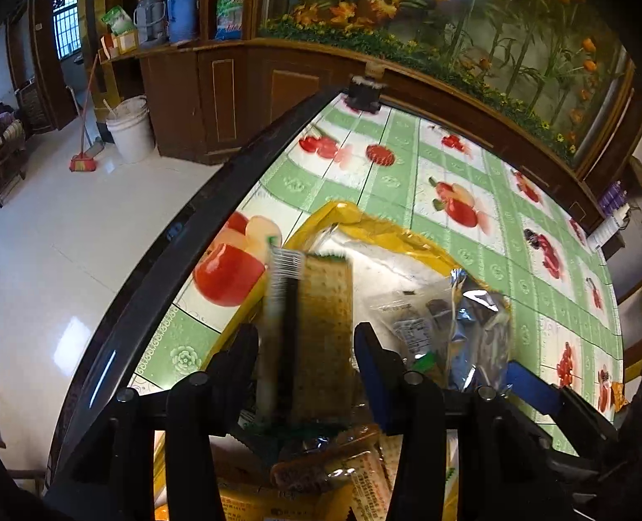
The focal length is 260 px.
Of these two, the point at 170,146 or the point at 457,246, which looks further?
the point at 170,146

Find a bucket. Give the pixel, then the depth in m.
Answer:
(129, 126), 1.080 m

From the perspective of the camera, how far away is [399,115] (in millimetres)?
429

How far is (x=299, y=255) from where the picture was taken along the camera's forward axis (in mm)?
128

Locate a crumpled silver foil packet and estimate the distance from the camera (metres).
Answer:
(480,330), 0.116 metres

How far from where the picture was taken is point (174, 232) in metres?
0.205

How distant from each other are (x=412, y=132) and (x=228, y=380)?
458mm

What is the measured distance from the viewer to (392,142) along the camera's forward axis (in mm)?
356

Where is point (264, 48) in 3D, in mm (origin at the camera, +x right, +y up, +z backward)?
(-238, 969, -857)

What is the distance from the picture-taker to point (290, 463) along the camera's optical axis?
4.08 inches

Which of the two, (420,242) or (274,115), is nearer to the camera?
(420,242)

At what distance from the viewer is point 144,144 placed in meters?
1.249

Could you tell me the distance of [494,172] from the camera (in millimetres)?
389

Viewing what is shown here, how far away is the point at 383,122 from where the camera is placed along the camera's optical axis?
39.4 centimetres

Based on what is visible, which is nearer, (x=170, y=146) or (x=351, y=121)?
(x=351, y=121)

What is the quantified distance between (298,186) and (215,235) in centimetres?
10.5

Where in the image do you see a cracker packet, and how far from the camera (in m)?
(324,327), 0.108 m

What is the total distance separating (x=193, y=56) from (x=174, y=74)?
169 millimetres

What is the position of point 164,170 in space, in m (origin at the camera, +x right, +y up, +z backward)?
(-0.949, 0.558, -1.295)

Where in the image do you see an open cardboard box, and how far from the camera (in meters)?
[381,233], 0.195 meters

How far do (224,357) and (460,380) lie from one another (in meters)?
0.113
